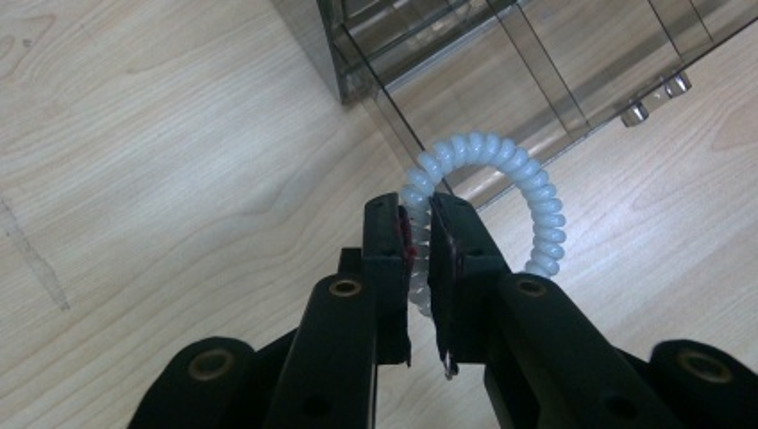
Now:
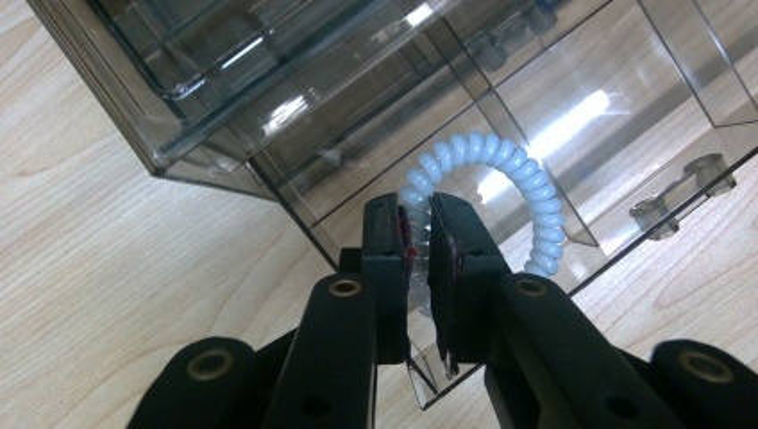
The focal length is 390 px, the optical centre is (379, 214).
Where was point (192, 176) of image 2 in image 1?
[327, 3]
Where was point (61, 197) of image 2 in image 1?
[159, 91]
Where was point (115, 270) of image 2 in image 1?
[198, 153]
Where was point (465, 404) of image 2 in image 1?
hidden
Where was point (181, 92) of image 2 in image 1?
out of view
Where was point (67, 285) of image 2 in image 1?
[157, 162]
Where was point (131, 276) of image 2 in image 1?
[211, 158]
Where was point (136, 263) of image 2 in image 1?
[216, 148]
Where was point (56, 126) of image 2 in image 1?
[160, 35]
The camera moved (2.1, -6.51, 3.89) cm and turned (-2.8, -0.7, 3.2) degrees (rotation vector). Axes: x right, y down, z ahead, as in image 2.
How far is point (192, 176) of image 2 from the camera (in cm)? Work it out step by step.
In image 1: (327, 3)
Lens distortion: small
Corrected for the turn = (327, 3) rotated by (2.8, 0.7, -3.2) degrees = (318, -19)
Parallax in y = -19 − 176 = -195 px
Pixels from centre = -19 − 214 = -233 px
Depth = (focal length × move down − pixels from centre × move ahead) ÷ parallax = (390 × (-6.51) − (-233) × 3.89) ÷ (-195) = (-2538.9 − (-906.37)) ÷ (-195) = -1632.53 ÷ (-195) = 8.4 cm
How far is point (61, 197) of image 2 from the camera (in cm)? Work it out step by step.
In image 1: (159, 91)
Lens distortion: small
Corrected for the turn = (159, 91) rotated by (2.8, 0.7, -3.2) degrees = (155, 83)
Parallax in y = 83 − 197 = -114 px
Pixels from centre = 83 − 214 = -131 px
Depth = (focal length × move down − pixels from centre × move ahead) ÷ parallax = (390 × (-6.51) − (-131) × 3.89) ÷ (-114) = (-2538.9 − (-509.59)) ÷ (-114) = -2029.31 ÷ (-114) = 17.8 cm
